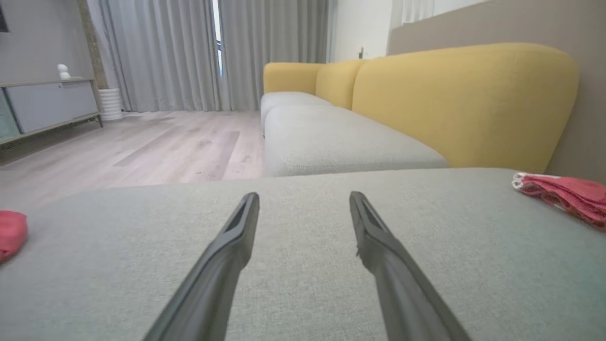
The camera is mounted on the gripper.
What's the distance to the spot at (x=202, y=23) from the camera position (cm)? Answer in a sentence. The spot at (x=202, y=23) has a depth from the camera of 306.6 centimetres.
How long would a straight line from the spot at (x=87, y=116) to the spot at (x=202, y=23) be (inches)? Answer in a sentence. The estimated distance from the spot at (x=202, y=23) to the spot at (x=87, y=116) is 74.8 inches.
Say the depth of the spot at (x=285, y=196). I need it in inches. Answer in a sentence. The spot at (x=285, y=196) appears at a camera distance of 14.6 inches.
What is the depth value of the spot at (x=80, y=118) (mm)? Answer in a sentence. The distance between the lens and the spot at (x=80, y=118) is 2079 millimetres.
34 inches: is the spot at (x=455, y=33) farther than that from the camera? yes
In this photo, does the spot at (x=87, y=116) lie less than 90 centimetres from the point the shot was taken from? no
